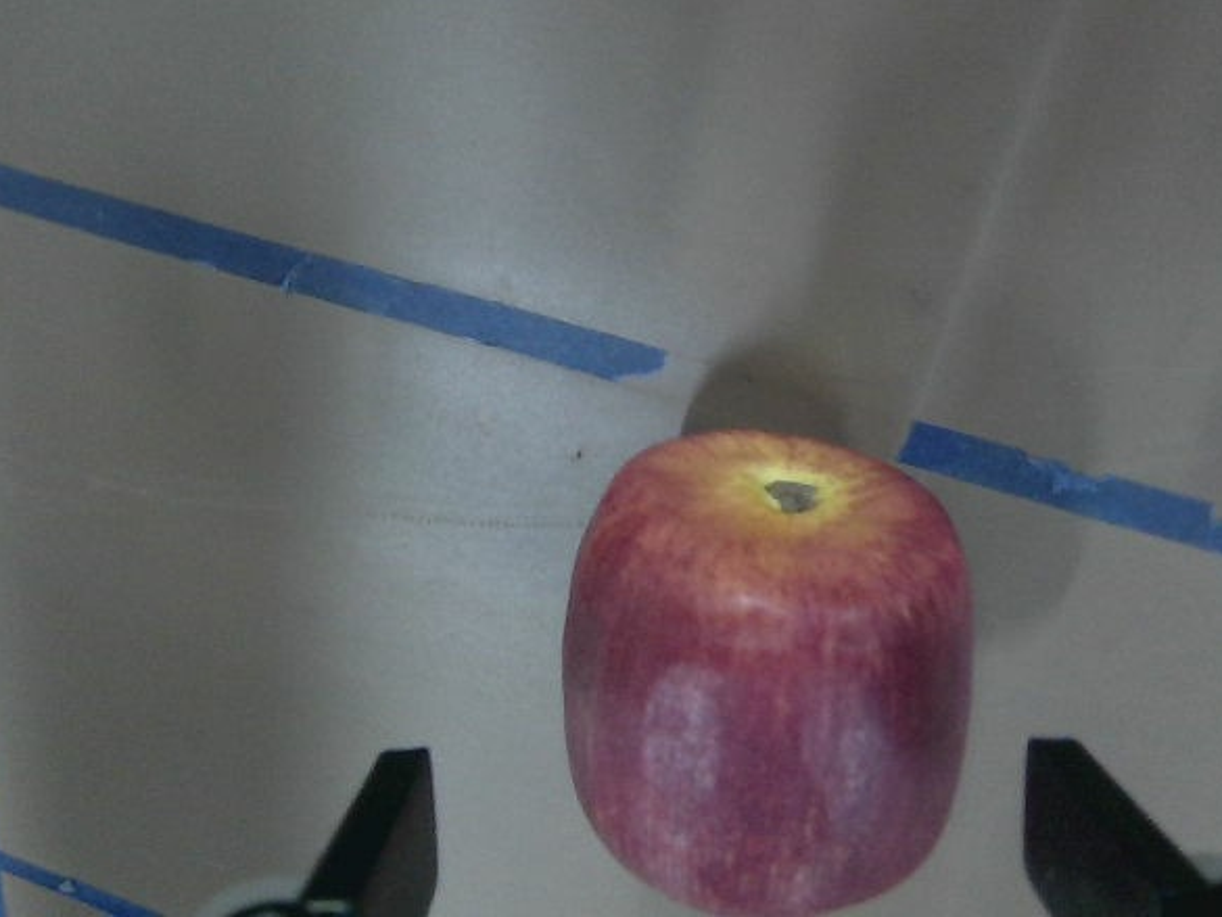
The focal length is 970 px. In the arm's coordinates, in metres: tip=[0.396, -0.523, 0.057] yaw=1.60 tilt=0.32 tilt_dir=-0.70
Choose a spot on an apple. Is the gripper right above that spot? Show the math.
Apple: at (769, 669)
Going straight down, the gripper lands at: (723, 765)
Gap right in the picture ≈ 0.008 m
Gap up in the picture ≈ 0.026 m
Picture right, in the arm's axes = (cos(yaw), sin(yaw)) = (cos(1.60), sin(1.60)) = (-0.029, 1.000)
Picture up, in the arm's axes = (-sin(yaw), cos(yaw)) = (-1.000, -0.029)
Move = gap right × picture right + gap up × picture up = 0.008 × (-0.029, 1.000) + 0.026 × (-1.000, -0.029) = (-0.026, 0.007) m
Goal = tip + move = (0.396, -0.523) + (-0.026, 0.007) = (0.370, -0.516) m
Distance to move = √((-0.026)² + 0.007²) = 0.027 m
Lined up (within 0.02 m)? 0.027 ≥ 0.02, so no
